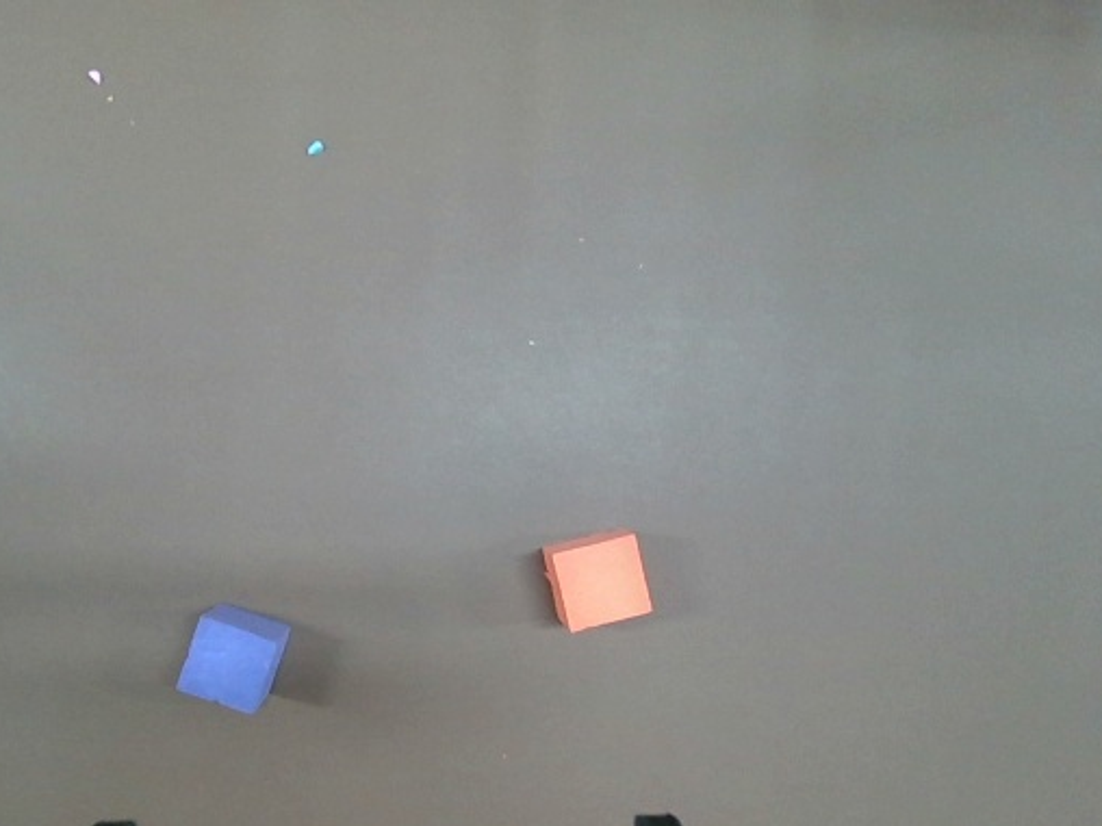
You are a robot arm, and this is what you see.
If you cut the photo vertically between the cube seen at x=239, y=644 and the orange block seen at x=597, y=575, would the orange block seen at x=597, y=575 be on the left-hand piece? No.
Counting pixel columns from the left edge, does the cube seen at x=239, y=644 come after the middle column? No.
